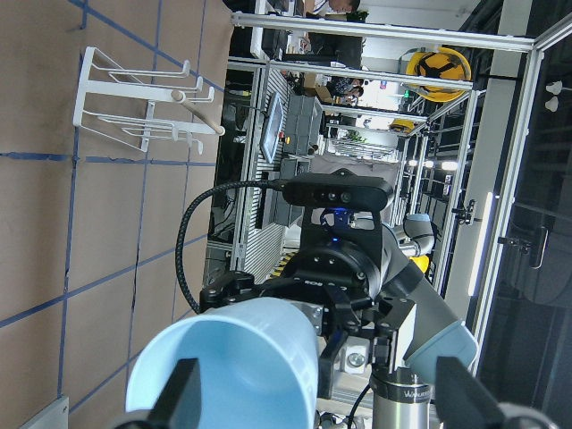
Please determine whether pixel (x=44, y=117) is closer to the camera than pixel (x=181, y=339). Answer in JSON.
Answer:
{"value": false}
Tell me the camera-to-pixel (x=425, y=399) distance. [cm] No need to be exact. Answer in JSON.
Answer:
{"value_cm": 48}
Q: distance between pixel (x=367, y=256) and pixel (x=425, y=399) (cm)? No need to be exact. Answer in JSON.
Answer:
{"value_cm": 25}
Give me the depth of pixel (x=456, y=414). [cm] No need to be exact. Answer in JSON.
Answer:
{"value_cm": 14}
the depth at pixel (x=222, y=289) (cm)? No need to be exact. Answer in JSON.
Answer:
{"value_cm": 29}
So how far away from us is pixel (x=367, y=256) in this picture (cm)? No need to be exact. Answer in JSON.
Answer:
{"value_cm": 34}
